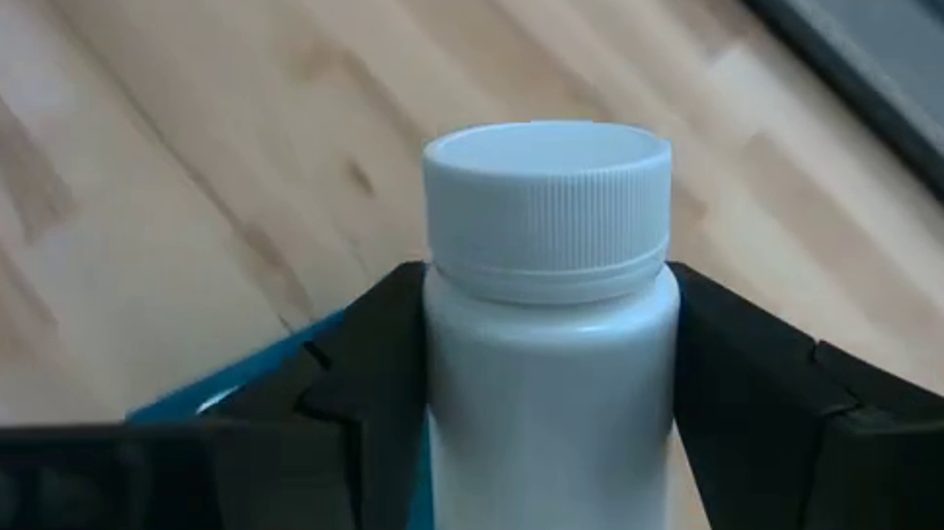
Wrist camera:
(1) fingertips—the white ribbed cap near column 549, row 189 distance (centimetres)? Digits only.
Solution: 3.8
